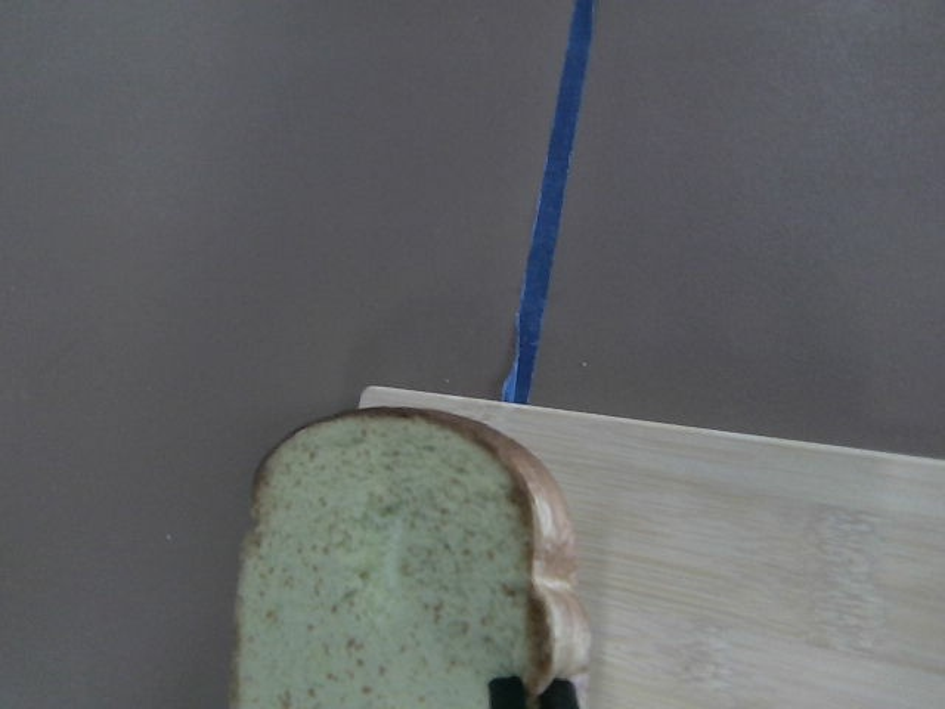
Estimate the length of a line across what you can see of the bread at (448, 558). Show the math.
Real span ≈ 8.1 cm
Endpoints: (242, 558), (573, 558)
Apparent span = 573 - 242 = 331 px
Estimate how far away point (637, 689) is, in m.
0.202
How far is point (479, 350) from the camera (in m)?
0.263
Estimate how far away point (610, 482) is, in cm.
22.0
